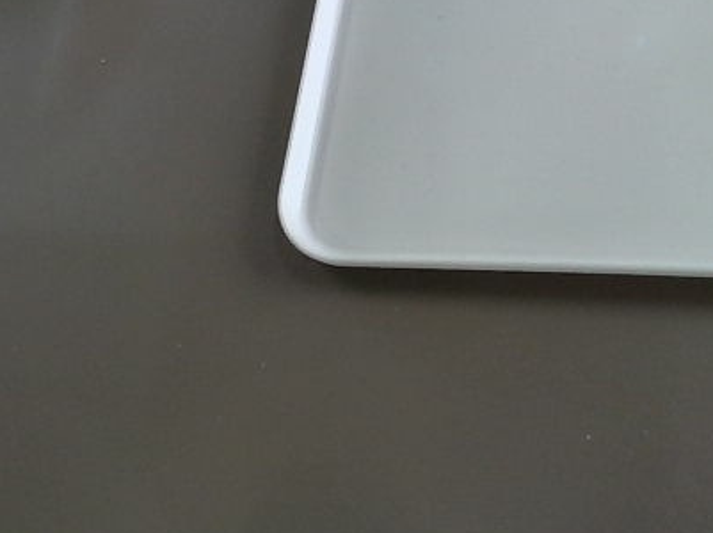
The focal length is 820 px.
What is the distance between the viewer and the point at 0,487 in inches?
15.22

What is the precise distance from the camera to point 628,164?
0.341 metres

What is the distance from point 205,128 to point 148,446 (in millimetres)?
161

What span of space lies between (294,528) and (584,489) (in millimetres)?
113

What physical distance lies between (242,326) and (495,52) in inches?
6.76

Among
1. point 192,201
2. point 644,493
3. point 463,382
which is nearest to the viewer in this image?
point 644,493

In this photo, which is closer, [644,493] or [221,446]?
[644,493]

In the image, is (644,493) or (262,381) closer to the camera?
(644,493)

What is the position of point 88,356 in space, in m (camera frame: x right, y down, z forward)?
(-0.130, 0.044, 0.396)

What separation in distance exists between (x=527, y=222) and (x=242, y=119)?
6.17 inches

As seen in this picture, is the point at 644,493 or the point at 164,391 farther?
the point at 164,391

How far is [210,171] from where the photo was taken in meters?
0.410

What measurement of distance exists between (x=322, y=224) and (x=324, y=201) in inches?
0.47

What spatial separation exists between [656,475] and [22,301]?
0.309 m

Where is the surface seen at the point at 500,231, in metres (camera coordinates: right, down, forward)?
(0.060, -0.015, 0.349)

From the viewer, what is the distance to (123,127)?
0.439m

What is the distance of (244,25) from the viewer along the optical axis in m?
0.436

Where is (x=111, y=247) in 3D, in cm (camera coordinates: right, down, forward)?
(-12.5, -0.9, 41.4)

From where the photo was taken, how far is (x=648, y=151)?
340 mm

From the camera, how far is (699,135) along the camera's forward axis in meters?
0.336

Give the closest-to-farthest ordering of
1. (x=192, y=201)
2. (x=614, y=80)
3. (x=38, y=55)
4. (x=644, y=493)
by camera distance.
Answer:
1. (x=644, y=493)
2. (x=614, y=80)
3. (x=192, y=201)
4. (x=38, y=55)

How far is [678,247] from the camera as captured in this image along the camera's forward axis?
324 mm

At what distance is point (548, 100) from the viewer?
0.362 m
